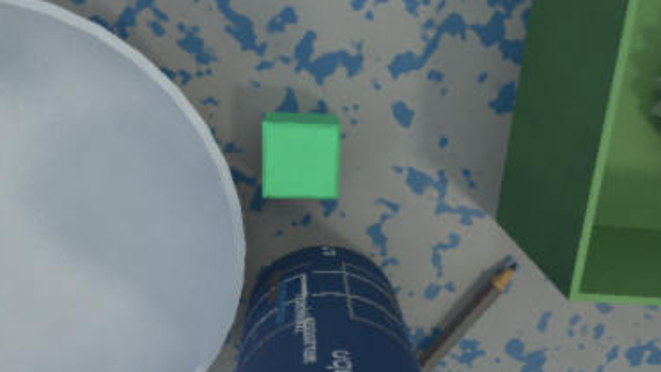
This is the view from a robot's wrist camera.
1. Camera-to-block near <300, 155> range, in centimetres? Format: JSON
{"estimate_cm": 19.9}
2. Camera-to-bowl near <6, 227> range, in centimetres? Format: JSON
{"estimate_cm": 22.1}
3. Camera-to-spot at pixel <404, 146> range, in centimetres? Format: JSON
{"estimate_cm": 22.4}
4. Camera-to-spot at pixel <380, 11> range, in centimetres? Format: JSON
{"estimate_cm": 21.2}
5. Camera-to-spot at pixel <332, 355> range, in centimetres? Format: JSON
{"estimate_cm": 15.4}
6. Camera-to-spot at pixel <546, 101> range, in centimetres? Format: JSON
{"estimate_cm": 19.3}
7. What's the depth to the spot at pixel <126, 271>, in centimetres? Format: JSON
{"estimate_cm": 22.6}
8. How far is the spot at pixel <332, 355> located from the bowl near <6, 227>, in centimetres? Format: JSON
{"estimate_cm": 12.6}
